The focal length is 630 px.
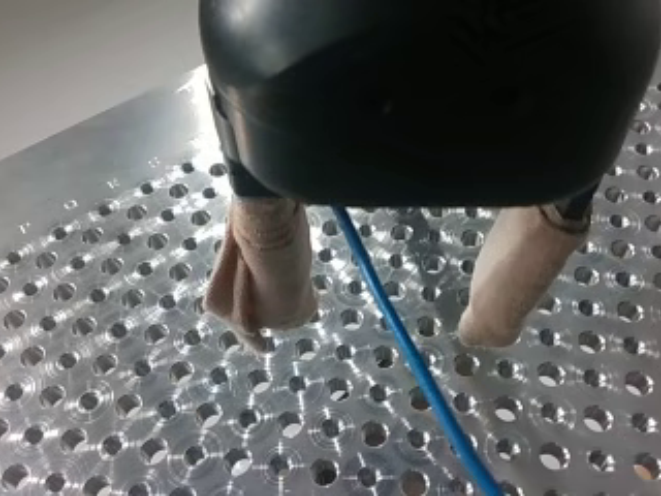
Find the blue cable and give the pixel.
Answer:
[401,346]

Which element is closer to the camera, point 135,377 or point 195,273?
point 135,377

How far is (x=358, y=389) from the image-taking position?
0.702 feet

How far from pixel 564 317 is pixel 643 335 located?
2.7cm

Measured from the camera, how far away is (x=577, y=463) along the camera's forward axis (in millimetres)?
191

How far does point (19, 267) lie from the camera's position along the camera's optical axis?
261 millimetres

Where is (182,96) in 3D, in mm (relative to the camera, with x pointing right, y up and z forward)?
(-73, 75, 319)

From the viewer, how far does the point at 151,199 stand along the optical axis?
27.8cm

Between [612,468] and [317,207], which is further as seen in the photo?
[317,207]

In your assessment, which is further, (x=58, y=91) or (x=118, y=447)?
(x=58, y=91)

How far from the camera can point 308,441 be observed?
20.5cm

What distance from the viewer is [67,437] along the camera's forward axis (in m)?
0.21

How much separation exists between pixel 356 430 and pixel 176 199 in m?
0.13

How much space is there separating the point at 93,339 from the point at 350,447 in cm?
10.5

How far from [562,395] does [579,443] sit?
1.6cm

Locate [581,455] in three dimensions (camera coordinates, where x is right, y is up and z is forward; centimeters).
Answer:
(7.9, -6.5, 19.2)

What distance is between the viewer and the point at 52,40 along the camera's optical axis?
362mm

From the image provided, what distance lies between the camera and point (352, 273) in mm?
244
